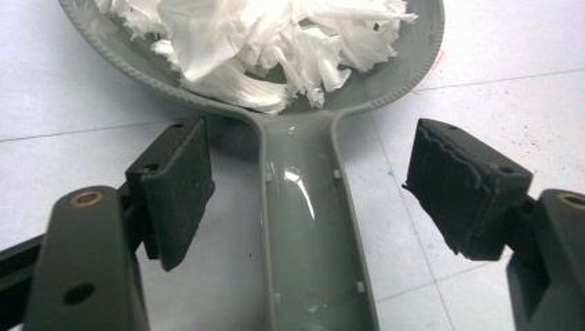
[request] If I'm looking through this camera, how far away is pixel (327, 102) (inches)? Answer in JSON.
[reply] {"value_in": 4.6}
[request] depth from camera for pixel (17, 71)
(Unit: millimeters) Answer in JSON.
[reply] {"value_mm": 123}
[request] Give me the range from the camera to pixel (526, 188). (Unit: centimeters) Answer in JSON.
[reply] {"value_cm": 7.1}
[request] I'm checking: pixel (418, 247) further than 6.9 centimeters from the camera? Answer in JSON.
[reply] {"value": true}
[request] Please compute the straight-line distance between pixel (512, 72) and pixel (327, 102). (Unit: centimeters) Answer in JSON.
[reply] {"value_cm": 14.4}
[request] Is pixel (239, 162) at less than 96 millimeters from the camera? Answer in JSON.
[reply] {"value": false}
